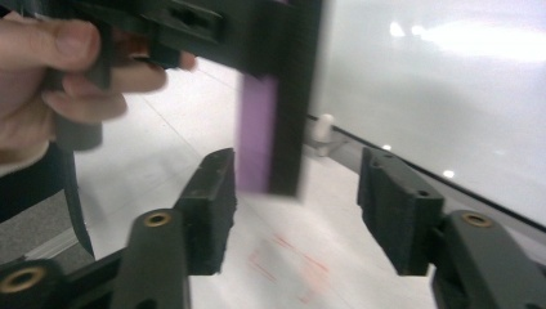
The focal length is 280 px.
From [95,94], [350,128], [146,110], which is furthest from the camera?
[146,110]

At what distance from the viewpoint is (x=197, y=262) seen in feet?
0.257

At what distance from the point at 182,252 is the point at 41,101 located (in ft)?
0.545

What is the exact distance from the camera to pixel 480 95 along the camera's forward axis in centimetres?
15.5

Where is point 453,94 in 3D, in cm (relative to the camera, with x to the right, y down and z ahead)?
(10.7, -3.5, 16.4)

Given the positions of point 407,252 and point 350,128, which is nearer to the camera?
point 407,252

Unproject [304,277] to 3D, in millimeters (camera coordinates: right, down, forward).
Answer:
(19, 73, 165)

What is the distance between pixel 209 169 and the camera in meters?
0.091

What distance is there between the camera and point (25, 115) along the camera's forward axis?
0.533 ft

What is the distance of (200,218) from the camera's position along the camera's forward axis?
75 mm

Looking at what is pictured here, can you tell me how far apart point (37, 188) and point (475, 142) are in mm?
1560

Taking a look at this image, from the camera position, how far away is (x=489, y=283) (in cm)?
5.0

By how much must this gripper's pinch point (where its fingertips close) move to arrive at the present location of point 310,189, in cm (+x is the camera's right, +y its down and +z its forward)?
(2.0, 2.1, 10.1)

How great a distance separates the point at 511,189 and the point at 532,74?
59mm

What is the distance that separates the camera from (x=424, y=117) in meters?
0.175

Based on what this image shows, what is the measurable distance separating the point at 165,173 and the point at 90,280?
20.5 cm

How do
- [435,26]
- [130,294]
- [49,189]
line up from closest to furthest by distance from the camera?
1. [130,294]
2. [435,26]
3. [49,189]

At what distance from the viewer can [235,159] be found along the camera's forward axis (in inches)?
5.22

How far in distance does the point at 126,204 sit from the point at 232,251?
4.41 inches

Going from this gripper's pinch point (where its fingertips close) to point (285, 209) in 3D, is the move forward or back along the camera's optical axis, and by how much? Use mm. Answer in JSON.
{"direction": "forward", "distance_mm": 92}

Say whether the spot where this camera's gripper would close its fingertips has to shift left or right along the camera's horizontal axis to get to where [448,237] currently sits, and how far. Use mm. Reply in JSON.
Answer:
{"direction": "right", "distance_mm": 34}

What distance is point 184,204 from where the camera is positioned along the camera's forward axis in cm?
7.4

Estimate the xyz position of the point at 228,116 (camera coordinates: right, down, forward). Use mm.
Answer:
(-49, -42, 314)

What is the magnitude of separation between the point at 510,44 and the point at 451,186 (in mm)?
81

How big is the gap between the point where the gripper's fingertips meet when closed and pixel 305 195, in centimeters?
10.3

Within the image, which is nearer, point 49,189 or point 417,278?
point 417,278

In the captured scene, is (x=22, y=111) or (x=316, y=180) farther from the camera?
(x=316, y=180)
